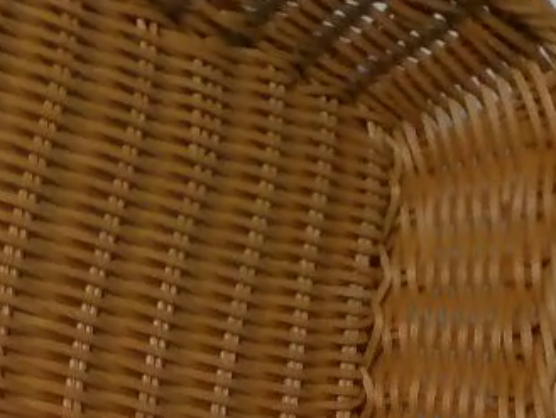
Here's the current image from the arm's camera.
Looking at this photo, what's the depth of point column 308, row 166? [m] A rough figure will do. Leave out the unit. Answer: 0.36
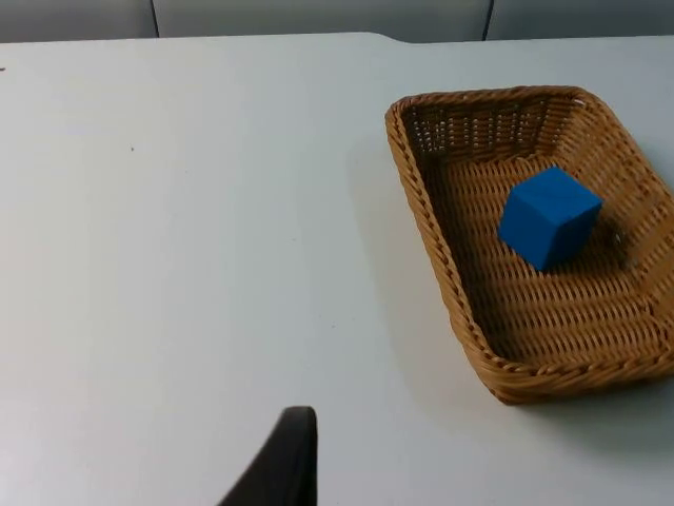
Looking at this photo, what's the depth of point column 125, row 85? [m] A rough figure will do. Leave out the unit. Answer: 0.67
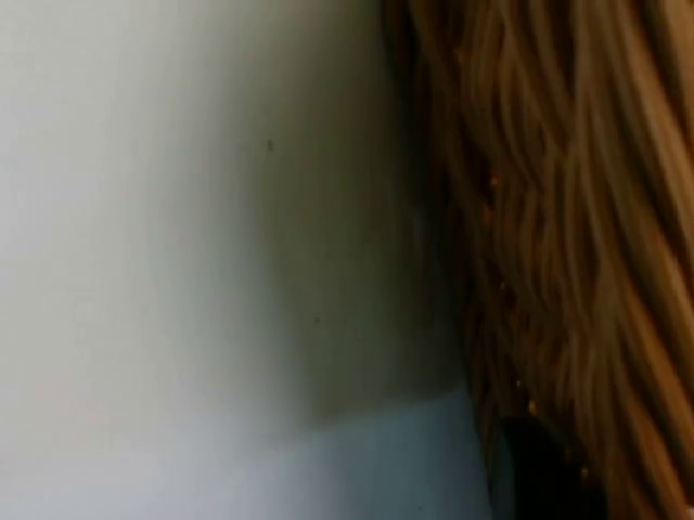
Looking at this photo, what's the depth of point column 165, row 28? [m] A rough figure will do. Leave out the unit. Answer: 0.10
